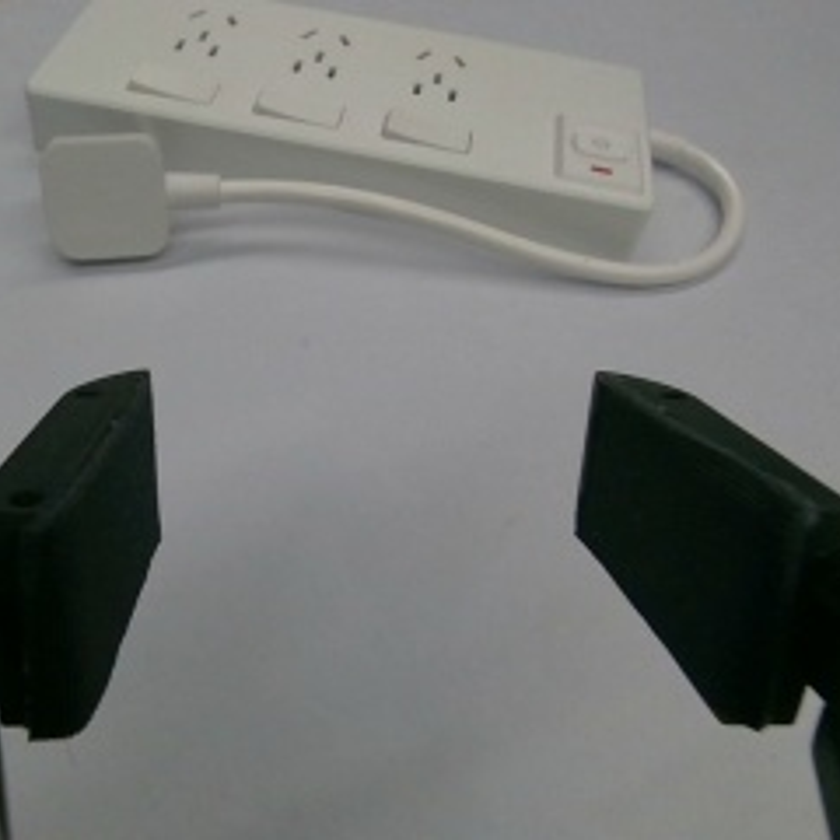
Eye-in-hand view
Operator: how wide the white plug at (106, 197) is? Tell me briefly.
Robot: 3.7 centimetres
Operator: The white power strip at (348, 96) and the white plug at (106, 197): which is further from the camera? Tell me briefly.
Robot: The white power strip is farther.
